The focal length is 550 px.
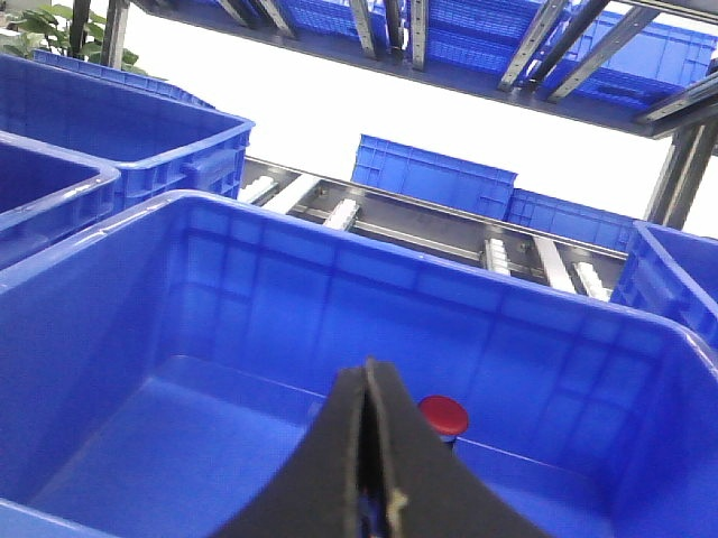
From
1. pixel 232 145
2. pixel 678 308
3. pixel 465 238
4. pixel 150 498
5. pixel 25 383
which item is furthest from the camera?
pixel 465 238

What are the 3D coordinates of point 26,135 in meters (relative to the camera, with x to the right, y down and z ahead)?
(-0.482, -0.178, 0.817)

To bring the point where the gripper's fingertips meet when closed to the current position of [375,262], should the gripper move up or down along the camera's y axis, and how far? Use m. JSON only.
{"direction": "up", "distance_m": 0.027}

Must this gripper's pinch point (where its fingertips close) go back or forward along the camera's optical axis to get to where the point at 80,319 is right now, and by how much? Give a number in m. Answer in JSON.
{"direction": "forward", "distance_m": 0.243}

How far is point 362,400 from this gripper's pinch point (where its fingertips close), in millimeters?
22

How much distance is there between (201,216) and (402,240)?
69.3cm

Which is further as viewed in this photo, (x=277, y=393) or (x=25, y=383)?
(x=277, y=393)

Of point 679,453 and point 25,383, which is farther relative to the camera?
point 679,453

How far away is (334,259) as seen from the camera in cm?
45.1

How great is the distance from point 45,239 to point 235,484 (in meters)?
0.220

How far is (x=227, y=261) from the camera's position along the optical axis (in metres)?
0.471

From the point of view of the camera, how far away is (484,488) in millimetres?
72

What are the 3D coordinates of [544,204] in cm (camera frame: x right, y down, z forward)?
(60.6, -16.6, 177.4)

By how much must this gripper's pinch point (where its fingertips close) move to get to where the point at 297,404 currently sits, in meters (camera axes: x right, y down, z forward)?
(-0.054, 0.098, 0.371)

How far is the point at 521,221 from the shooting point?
1786mm

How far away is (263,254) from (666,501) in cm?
34.4

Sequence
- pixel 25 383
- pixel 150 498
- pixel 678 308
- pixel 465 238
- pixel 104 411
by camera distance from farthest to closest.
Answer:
pixel 465 238
pixel 678 308
pixel 104 411
pixel 150 498
pixel 25 383

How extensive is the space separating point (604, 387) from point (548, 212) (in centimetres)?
141.3

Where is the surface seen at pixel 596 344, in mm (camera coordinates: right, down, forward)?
(190, 70, 440)

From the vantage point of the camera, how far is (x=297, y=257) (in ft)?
1.498

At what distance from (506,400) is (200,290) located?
11.03 inches

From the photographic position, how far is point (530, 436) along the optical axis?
0.479 m

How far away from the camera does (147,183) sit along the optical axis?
20.32 inches

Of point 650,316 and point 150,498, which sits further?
point 650,316

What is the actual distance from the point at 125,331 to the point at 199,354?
0.103 meters

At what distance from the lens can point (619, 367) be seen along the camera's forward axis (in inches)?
17.44

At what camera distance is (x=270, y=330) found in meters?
0.486
